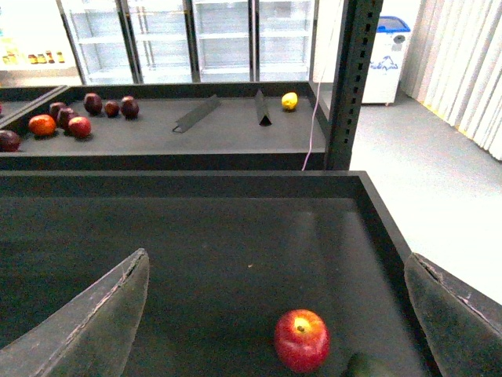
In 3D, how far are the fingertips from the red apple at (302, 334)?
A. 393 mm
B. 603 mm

A.

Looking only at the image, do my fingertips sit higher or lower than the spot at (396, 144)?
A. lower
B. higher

A.

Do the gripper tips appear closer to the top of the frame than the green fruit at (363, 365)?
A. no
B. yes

B.

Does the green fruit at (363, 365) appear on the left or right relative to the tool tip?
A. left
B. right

B.

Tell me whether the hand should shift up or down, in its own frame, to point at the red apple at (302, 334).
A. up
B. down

B.

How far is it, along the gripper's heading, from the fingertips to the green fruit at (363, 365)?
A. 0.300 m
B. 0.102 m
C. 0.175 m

C.

